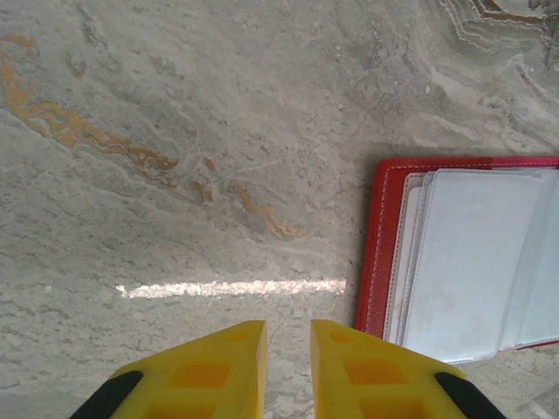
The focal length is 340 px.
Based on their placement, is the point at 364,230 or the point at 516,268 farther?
the point at 516,268

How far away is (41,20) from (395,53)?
112 mm

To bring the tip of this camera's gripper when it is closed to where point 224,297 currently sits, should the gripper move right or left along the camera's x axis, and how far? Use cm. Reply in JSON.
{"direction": "left", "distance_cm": 2.4}

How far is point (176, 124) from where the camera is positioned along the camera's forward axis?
0.109 metres

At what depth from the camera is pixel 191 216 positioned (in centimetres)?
11.8

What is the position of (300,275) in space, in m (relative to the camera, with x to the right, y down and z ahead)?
(0.006, 0.026, 0.137)

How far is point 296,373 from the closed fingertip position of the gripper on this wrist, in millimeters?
68

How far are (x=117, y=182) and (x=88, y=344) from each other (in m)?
0.059

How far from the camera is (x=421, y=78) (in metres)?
0.131

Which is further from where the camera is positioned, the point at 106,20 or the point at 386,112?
the point at 386,112

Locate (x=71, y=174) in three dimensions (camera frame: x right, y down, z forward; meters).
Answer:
(-0.065, -0.011, 0.104)

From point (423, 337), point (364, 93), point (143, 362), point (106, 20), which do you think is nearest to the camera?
point (143, 362)

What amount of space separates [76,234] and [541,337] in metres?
0.226

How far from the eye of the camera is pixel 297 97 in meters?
0.119

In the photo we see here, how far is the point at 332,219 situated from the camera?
13.5 centimetres

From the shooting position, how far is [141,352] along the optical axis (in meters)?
0.126

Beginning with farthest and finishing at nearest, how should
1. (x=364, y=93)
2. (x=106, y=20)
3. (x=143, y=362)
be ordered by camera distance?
(x=364, y=93) → (x=106, y=20) → (x=143, y=362)

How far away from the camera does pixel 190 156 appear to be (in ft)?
0.372

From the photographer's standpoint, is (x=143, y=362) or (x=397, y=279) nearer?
(x=143, y=362)

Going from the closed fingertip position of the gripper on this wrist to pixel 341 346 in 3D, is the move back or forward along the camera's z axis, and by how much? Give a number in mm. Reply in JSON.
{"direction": "back", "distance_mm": 20}

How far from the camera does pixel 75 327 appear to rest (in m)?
0.116

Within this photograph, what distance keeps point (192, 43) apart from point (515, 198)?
0.141m

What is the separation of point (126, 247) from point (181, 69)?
0.061 m

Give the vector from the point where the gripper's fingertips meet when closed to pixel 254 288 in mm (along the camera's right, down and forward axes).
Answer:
(-13, -5, 40)

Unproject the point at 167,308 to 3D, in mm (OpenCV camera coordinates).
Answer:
(-42, 36, 124)

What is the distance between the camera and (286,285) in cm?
13.7
